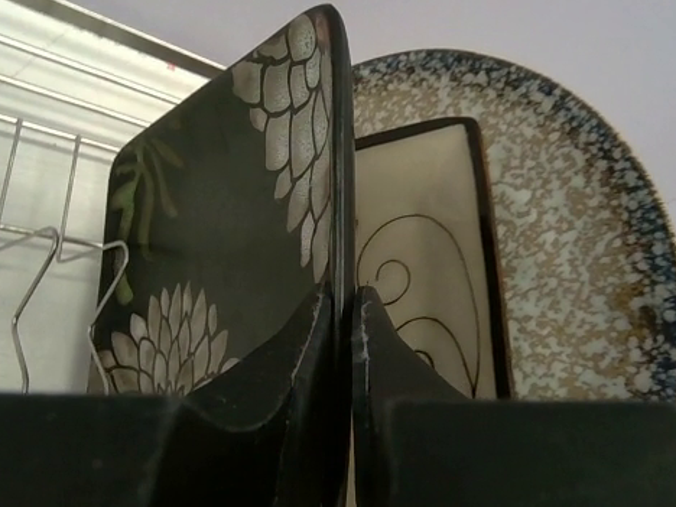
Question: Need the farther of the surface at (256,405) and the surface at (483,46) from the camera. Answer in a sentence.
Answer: Comparing the surface at (483,46) and the surface at (256,405), the more distant object is the surface at (483,46).

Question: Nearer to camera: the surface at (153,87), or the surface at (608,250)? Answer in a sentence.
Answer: Measured from the camera, the closer of the surface at (153,87) and the surface at (608,250) is the surface at (608,250).

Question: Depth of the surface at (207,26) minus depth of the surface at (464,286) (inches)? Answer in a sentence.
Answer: The surface at (207,26) is farther from the camera than the surface at (464,286) by 7 inches.

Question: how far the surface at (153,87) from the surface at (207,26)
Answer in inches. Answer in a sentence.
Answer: The surface at (153,87) and the surface at (207,26) sit about 2 inches from each other.

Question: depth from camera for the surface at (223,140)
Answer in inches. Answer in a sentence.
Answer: The distance from the camera to the surface at (223,140) is 8 inches.

